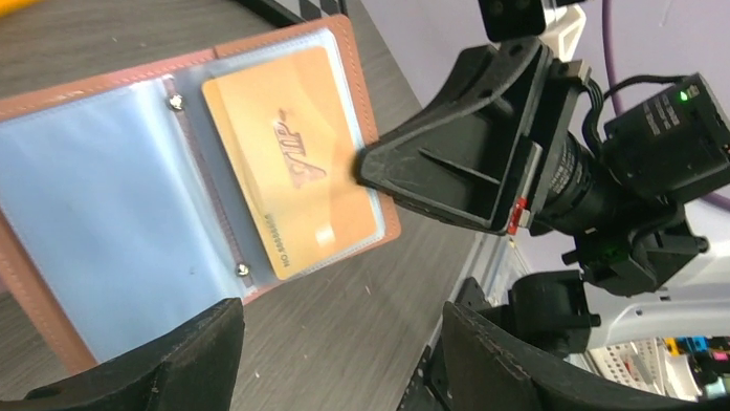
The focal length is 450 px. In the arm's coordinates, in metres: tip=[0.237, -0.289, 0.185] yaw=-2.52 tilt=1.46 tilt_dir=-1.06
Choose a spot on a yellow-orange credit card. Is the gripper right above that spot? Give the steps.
Yellow-orange credit card: pixel (275, 105)
Spot straight below the gripper: (126, 395)
Offset right in the picture ≈ -0.034 m, ignoring height (the point only appears right of the landing spot because of the viewpoint)
Offset up in the picture ≈ 0.069 m
Picture right, in the arm's axes = (cos(yaw), sin(yaw)) = (cos(-2.52), sin(-2.52)) = (-0.813, -0.582)
Picture up, in the arm's axes = (-sin(yaw), cos(yaw)) = (0.582, -0.813)
Move = offset right * picture right + offset up * picture up = -0.034 * (-0.813, -0.582) + 0.069 * (0.582, -0.813) = (0.068, -0.036) m
Target = tip + move = (0.237, -0.289) + (0.068, -0.036) = (0.305, -0.325) m
Length of the move = sqrt(0.068^2 + (-0.036)^2) = 0.077 m
Lined up (within 0.02 m)? 0.077 >= 0.02, so no
